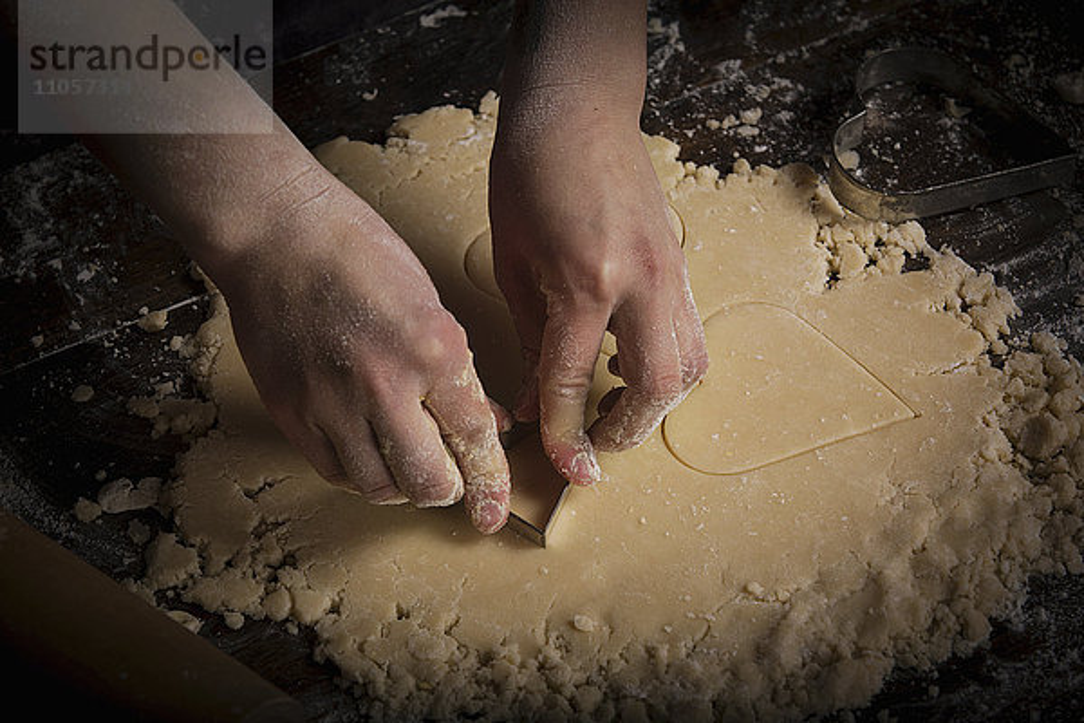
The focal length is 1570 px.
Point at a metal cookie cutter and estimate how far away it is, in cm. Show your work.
Location: (956, 188)
Opposite edges: (837, 131), (1075, 159)
Size in pixels = sqrt((1075 - 837)^2 + (159 - 131)^2) = 240 px
Real size: about 9.5 cm
Depth = focal length * real size / size in pixels = 1570 * 9.5 / 240 = 62.1 cm
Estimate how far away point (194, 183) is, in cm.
49.0
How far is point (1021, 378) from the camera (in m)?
0.565
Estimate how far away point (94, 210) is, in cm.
64.2
